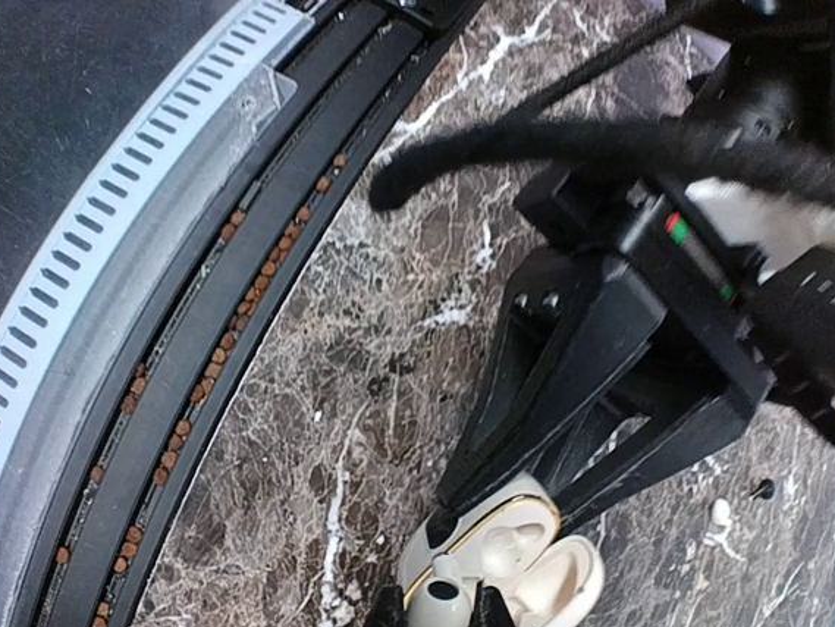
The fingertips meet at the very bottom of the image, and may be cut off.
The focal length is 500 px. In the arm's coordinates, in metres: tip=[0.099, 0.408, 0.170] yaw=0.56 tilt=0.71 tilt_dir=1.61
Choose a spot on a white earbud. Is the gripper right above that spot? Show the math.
White earbud: pixel (440, 605)
Going straight down, the gripper lands at: (436, 608)
Offset right in the picture ≈ -0.005 m
Offset up in the picture ≈ 0.005 m
Picture right, in the arm's axes = (cos(yaw), sin(yaw)) = (cos(0.56), sin(0.56)) = (0.847, 0.531)
Picture up, in the arm's axes = (-sin(yaw), cos(yaw)) = (-0.531, 0.847)
Move = offset right * picture right + offset up * picture up = -0.005 * (0.847, 0.531) + 0.005 * (-0.531, 0.847) = (-0.007, 0.002) m
Target = tip + move = (0.099, 0.408) + (-0.007, 0.002) = (0.092, 0.410) m
Distance to move = sqrt((-0.007)^2 + 0.002^2) = 0.007 m
Lined up (within 0.02 m)? 0.007 < 0.02, so yes
